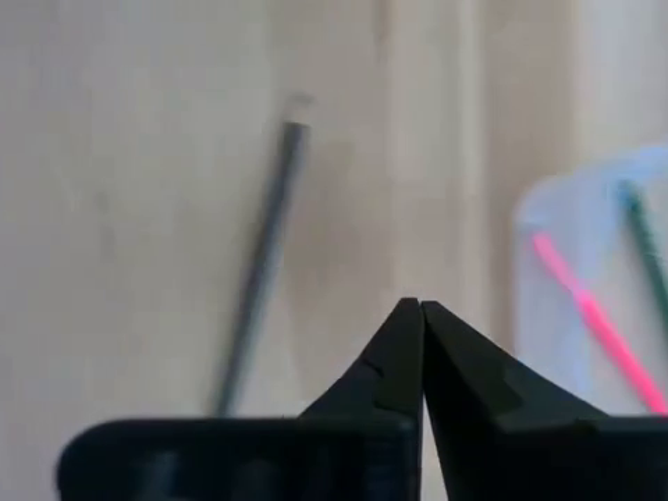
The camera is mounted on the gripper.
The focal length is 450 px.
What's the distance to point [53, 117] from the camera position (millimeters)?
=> 188 mm or so.
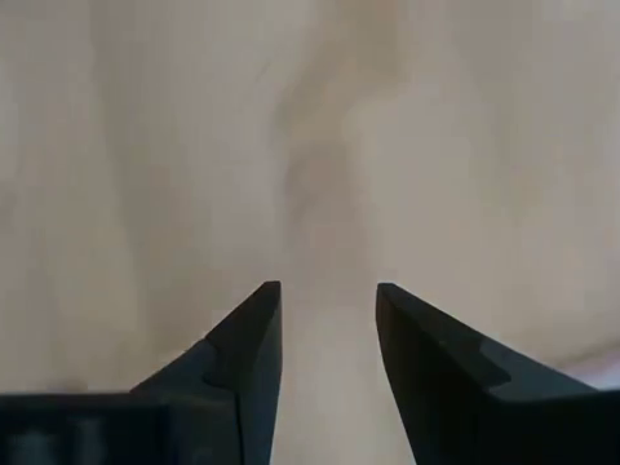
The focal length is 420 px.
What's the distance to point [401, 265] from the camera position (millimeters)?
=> 244 mm or so.
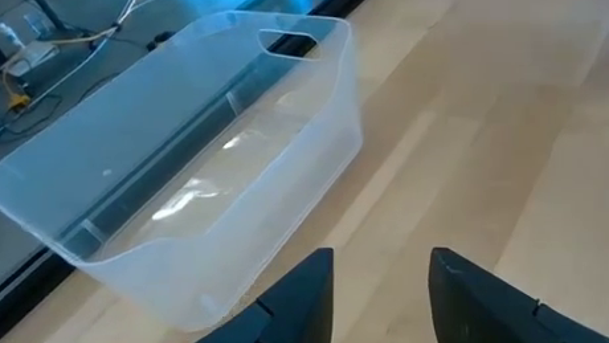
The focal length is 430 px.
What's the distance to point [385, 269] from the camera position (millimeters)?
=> 230 mm or so.
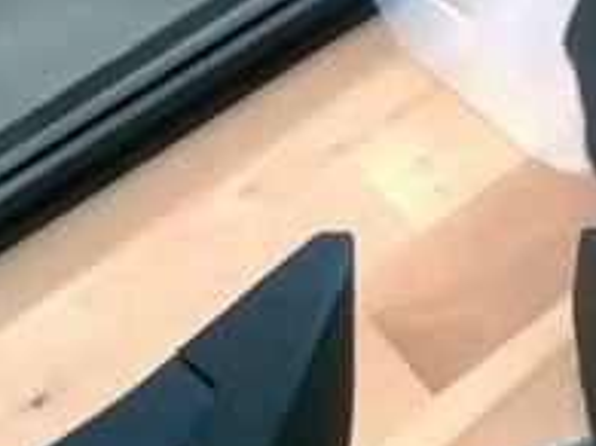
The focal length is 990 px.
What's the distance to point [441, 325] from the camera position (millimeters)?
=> 285 mm or so.
